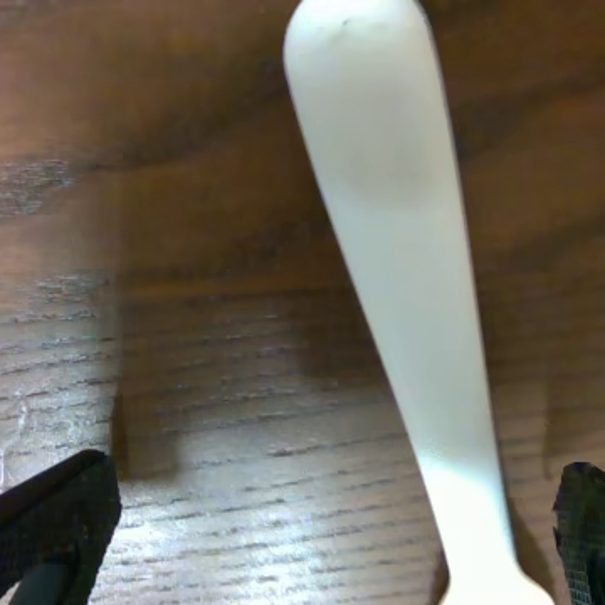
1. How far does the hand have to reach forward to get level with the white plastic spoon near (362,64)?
20 millimeters
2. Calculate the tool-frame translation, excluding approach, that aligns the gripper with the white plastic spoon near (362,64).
right 5 millimeters, then up 69 millimeters
